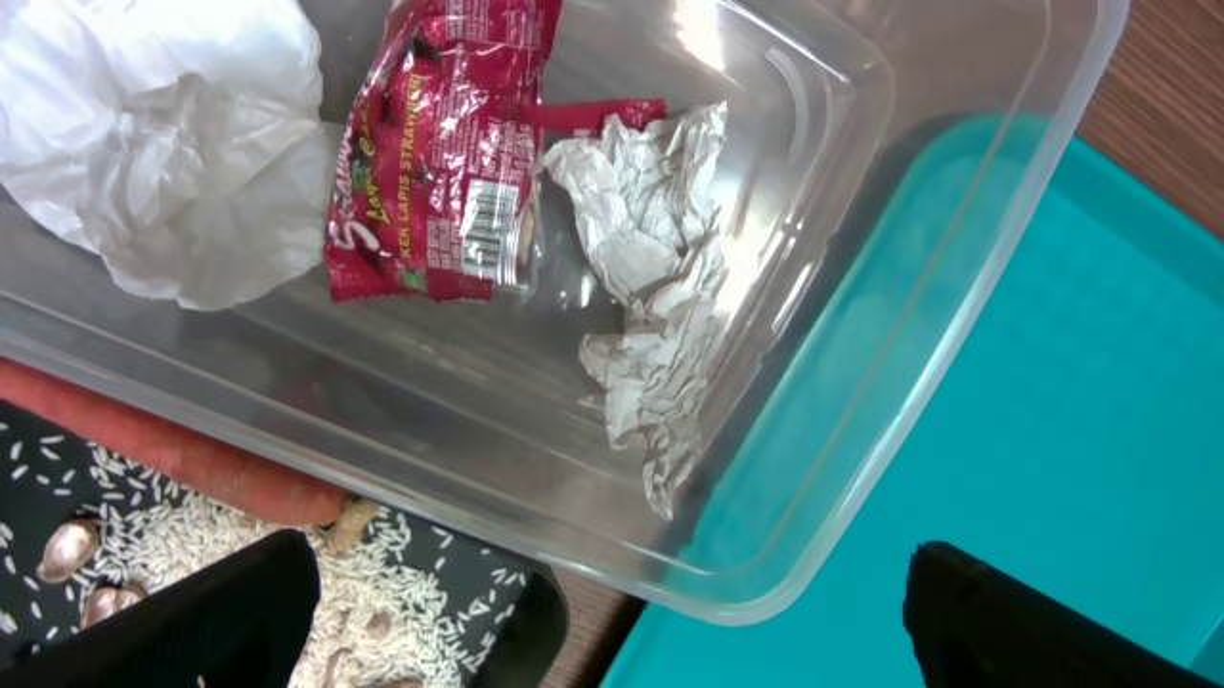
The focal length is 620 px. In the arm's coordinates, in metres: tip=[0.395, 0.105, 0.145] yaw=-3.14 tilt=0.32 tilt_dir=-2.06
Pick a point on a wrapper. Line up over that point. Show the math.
Wrapper: pixel (444, 153)
Going straight down, the gripper lands at: (552, 368)
Error right in the image: about -0.035 m
Error up in the image: about 0.076 m
Image right, in the arm's axes = (cos(yaw), sin(yaw)) = (cos(-3.14), sin(-3.14)) = (-1.000, -0.002)
Image up, in the arm's axes = (-sin(yaw), cos(yaw)) = (0.002, -1.000)
Move = error right * image right + error up * image up = -0.035 * (-1.000, -0.002) + 0.076 * (0.002, -1.000) = (0.035, -0.076) m
Target = tip + move = (0.395, 0.105) + (0.035, -0.076) = (0.430, 0.029) m
Distance to move = sqrt(0.035^2 + (-0.076)^2) = 0.084 m
Lined up before moving (within 0.02 m)? 0.084 >= 0.02, so no
